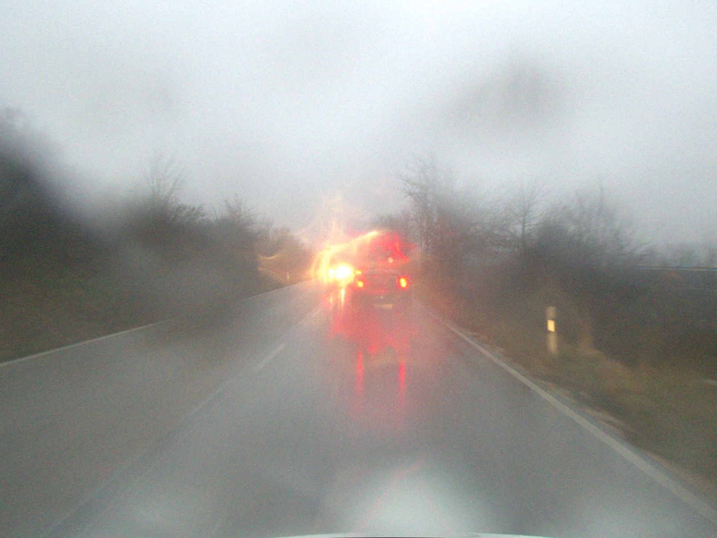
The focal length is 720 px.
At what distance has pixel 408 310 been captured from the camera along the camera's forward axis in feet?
61.1

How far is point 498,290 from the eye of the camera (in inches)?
1215

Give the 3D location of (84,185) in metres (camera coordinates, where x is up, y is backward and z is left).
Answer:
(3.03, -28.14, 10.50)

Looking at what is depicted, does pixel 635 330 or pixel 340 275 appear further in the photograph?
pixel 340 275

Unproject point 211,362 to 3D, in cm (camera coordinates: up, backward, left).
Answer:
(-141, -1154, 232)

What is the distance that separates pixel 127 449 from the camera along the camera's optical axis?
6.31 m

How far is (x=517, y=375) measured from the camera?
1037cm

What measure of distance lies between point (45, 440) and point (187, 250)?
3759cm

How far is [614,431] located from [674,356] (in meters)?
8.02

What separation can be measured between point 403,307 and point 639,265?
247 inches

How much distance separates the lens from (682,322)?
14.6 m

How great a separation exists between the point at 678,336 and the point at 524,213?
19834 millimetres

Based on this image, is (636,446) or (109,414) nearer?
(636,446)

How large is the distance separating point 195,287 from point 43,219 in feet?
50.6

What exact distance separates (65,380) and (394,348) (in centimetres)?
992

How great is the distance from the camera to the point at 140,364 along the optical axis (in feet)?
38.6

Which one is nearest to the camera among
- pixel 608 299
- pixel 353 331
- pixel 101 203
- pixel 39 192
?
pixel 608 299

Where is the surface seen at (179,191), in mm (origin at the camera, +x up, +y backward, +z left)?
(3731, -36915, 9012)

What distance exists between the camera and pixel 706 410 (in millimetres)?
7398

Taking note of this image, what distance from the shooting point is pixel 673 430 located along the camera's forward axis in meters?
6.86

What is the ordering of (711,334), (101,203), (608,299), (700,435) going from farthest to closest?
(101,203) → (608,299) → (711,334) → (700,435)

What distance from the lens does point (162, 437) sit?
6.73 metres

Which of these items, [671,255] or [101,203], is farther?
[101,203]
